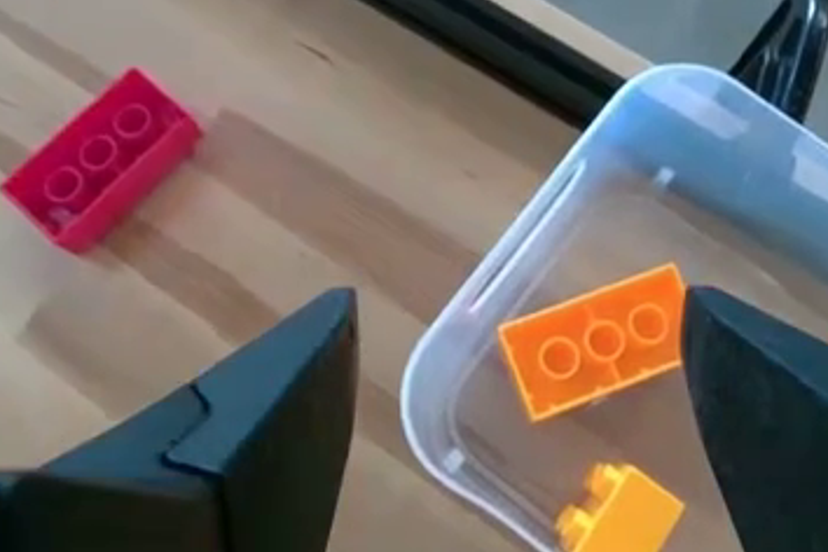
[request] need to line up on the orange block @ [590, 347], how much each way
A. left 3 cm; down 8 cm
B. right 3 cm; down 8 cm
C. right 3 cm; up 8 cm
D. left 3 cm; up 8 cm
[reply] B.
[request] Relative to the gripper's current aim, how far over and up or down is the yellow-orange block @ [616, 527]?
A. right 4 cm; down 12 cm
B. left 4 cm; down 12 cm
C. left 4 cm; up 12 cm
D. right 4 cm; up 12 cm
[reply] A.
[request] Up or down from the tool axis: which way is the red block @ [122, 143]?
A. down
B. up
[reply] A.
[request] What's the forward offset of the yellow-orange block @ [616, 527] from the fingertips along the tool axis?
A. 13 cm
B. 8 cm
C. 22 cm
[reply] B.
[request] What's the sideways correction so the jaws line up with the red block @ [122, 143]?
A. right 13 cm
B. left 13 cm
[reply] B.
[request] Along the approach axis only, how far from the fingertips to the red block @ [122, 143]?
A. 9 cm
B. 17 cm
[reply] B.
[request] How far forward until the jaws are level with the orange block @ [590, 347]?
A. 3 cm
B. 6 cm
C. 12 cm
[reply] C.
